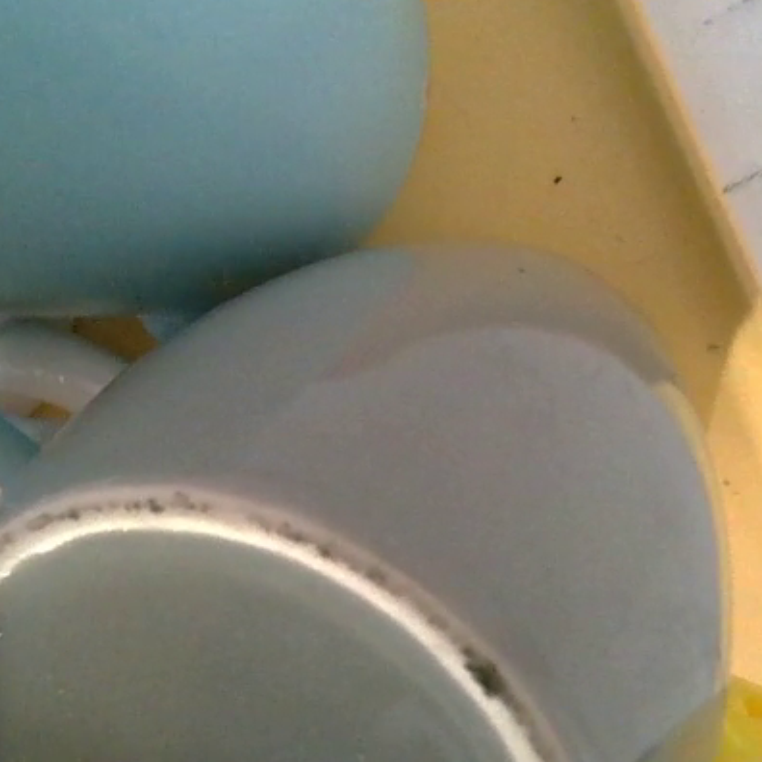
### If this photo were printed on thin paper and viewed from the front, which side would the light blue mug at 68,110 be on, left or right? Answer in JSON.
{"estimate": "left"}

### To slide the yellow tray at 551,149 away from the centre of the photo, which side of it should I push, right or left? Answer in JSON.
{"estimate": "left"}

